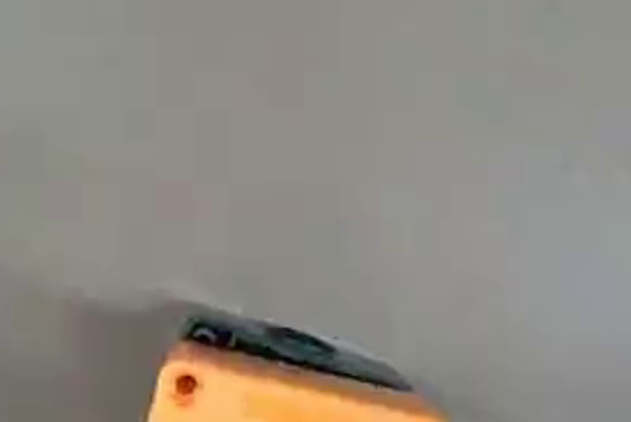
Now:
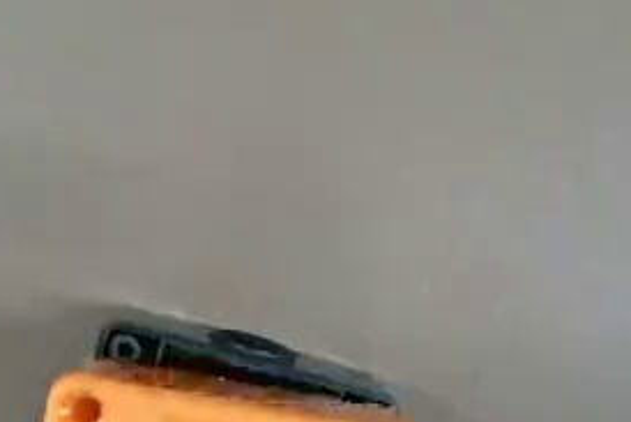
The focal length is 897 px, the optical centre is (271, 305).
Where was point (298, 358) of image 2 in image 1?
[335, 351]
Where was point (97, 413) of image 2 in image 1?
[194, 387]
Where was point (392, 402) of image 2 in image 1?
[413, 389]
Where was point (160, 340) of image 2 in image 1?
[231, 332]
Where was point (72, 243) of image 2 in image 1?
[158, 250]
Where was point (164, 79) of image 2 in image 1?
[238, 122]
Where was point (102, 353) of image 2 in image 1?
[185, 342]
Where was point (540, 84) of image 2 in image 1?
[540, 138]
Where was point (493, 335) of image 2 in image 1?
[493, 339]
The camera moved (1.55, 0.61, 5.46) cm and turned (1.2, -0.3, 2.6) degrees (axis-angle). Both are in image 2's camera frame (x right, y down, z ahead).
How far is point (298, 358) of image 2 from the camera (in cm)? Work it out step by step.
Match in image 1: (335, 351)
Lens distortion: small
Corrected for the turn = (335, 351) rotated by (-1.2, 0.3, -2.6) degrees = (342, 367)
Parallax in x = 342 - 298 = 44 px
Pixels from centre = 342 - 271 = 71 px
Depth = (focal length × move right - pixels from centre × move ahead) / parallax = (897 × 1.55 - 71 × 5.46) / 44 = (1390.35 - 387.66) / 44 = 1002.69 / 44 = 22.8 cm
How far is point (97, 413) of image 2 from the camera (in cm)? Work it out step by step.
Match in image 1: (194, 387)
Lens distortion: small
Corrected for the turn = (194, 387) rotated by (-1.2, 0.3, -2.6) degrees = (203, 409)
Parallax in x = 203 - 97 = 106 px
Pixels from centre = 203 - 271 = -68 px
Depth = (focal length × move right - pixels from centre × move ahead) / parallax = (897 × 1.55 - (-68) × 5.46) / 106 = (1390.35 - (-371.28)) / 106 = 1761.63 / 106 = 16.6 cm
